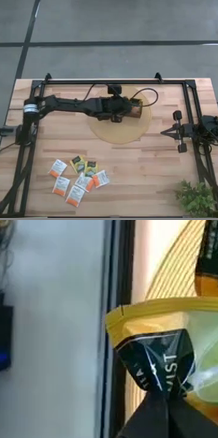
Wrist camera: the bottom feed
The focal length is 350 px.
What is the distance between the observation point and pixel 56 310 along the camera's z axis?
206.9 centimetres

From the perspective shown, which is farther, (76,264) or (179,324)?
(76,264)

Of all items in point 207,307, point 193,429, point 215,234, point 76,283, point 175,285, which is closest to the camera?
point 193,429

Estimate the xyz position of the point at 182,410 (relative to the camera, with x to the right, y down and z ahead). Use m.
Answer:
(0.019, 0.021, 0.089)

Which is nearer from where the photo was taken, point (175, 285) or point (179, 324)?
point (179, 324)

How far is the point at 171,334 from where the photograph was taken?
0.11 meters

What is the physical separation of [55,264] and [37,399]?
0.82m

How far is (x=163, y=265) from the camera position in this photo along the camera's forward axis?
0.30 metres

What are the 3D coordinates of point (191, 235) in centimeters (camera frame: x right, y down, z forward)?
(6.8, -7.6, 28.4)

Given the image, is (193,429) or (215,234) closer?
(193,429)

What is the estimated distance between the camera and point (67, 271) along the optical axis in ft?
6.68

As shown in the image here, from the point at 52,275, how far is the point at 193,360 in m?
2.10

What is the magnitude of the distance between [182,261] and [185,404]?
213 mm

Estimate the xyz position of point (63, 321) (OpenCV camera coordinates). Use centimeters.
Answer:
(-25.6, -4.0, 200.8)

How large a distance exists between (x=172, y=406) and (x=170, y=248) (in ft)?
0.75

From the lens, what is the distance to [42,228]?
230.7 centimetres

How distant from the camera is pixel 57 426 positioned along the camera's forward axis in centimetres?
195.2

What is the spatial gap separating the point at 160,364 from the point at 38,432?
2.14 meters

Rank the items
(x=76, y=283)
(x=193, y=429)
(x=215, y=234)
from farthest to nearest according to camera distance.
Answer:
(x=76, y=283)
(x=215, y=234)
(x=193, y=429)

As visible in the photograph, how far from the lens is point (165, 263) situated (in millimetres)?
304

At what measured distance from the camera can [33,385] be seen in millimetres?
2183

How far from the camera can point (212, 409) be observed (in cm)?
10.8

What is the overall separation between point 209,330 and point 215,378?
15mm
